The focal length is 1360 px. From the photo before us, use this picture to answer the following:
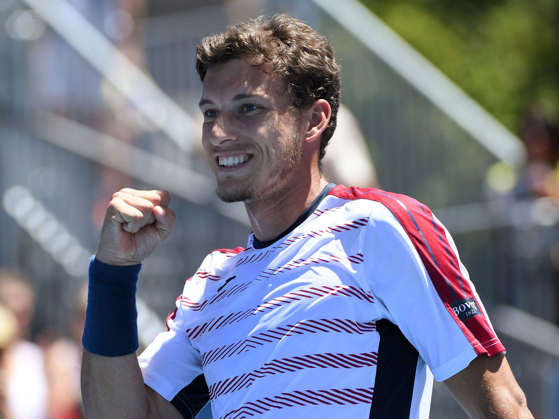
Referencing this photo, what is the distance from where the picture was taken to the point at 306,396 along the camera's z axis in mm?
3914

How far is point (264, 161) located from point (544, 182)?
827cm

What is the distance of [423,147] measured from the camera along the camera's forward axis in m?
13.5

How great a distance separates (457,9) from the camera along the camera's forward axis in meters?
34.5

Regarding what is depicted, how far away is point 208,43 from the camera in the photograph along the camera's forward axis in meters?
4.87

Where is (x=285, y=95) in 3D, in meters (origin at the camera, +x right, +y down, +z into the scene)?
(0.02, -0.39, 4.61)

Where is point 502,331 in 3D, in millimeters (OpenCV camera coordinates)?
(1950, 1067, 11930)

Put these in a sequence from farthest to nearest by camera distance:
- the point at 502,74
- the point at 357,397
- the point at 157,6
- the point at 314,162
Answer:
the point at 502,74 > the point at 157,6 > the point at 314,162 > the point at 357,397

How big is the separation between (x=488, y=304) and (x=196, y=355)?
7.86 meters

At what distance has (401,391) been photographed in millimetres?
3949

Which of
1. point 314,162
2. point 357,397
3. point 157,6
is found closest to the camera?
point 357,397

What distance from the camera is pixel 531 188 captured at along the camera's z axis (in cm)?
1230

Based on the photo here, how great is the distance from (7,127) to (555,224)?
189 inches

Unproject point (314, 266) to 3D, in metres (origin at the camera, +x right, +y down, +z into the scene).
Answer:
(0.10, 0.17, 4.13)

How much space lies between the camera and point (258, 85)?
4.55 metres

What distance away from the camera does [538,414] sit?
11.3 metres

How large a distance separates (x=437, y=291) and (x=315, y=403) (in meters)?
0.48

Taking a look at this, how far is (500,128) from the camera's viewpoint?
45.1 ft

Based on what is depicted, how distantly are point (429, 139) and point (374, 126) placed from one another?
624 millimetres

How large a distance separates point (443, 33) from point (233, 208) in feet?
68.5

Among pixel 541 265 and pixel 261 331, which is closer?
pixel 261 331

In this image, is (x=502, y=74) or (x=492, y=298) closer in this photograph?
(x=492, y=298)
